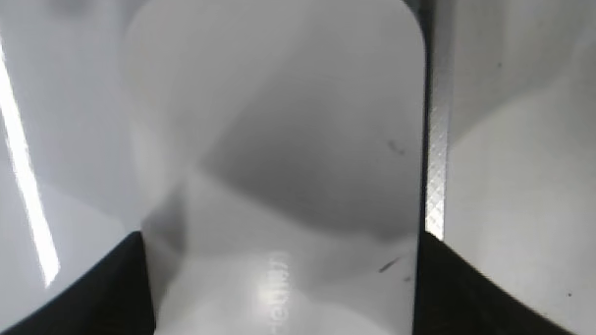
the white eraser located at (277,190) distance from lens - 0.103 metres
wrist frame vert delta from the gripper's centerline to the white eraser located at (277,190) - Up 0.025 metres
